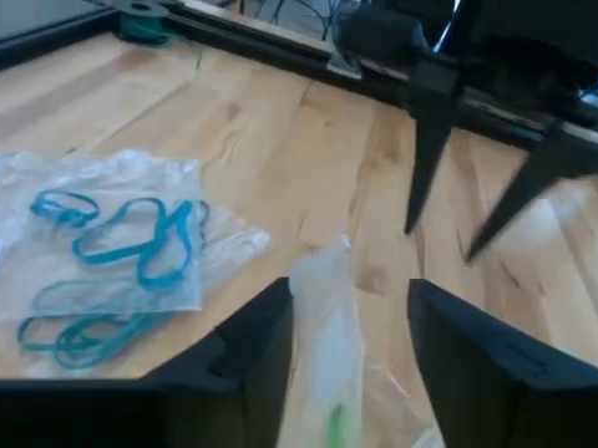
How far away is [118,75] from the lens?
0.447 metres

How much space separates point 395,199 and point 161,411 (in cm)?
36.6

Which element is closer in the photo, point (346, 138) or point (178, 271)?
point (178, 271)

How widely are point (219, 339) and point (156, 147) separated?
0.324m

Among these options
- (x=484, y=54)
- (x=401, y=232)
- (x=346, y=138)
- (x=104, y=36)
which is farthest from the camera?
(x=104, y=36)

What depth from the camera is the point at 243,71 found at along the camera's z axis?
20.76 inches

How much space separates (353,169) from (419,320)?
326 mm

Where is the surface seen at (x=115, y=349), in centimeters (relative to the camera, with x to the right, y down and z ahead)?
(-9.6, 6.6, 21.4)

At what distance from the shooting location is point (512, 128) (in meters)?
0.542

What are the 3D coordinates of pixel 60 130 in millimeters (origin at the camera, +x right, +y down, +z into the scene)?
(-203, -80, 351)

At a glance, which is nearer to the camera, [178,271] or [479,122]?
[178,271]

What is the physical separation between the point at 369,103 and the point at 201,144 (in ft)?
0.851

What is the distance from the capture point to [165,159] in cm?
35.0

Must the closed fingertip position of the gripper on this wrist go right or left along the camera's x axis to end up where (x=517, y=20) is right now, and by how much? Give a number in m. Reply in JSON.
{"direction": "right", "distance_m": 0.072}

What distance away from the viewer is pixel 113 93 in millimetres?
415

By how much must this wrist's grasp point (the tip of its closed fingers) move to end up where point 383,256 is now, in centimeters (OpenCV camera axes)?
(5.3, 0.6, 21.0)

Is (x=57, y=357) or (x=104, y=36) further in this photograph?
(x=104, y=36)

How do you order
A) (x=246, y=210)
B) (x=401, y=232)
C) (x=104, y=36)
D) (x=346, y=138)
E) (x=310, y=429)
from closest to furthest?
(x=310, y=429)
(x=246, y=210)
(x=401, y=232)
(x=346, y=138)
(x=104, y=36)

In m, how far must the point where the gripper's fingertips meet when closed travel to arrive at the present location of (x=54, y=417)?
0.082

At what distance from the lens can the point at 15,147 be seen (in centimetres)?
32.2

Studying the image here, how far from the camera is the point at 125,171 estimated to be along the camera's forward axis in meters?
0.321

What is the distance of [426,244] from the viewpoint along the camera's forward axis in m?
0.343

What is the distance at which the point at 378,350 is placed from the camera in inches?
9.93

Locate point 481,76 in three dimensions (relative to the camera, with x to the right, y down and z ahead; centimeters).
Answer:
(8.8, -7.1, 19.2)

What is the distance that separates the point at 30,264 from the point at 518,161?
1.746ft

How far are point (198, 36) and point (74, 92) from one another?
223 mm

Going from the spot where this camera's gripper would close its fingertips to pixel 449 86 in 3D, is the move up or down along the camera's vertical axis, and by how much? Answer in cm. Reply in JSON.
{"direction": "up", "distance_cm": 8.5}
